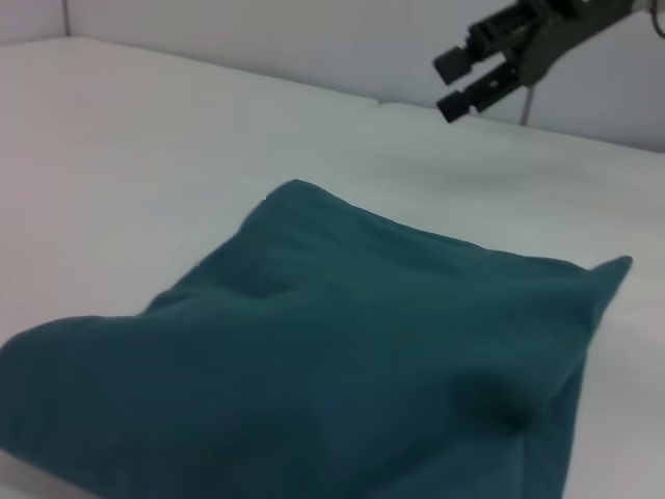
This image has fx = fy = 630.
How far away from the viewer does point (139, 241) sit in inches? 17.6 inches
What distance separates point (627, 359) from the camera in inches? 13.9 inches
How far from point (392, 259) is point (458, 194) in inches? 7.3 inches
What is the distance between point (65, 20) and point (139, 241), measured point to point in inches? 30.6 inches
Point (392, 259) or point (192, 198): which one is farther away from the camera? point (192, 198)
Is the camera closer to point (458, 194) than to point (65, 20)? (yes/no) yes
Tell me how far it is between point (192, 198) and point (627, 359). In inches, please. 13.3 inches
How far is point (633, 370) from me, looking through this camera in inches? 13.6 inches
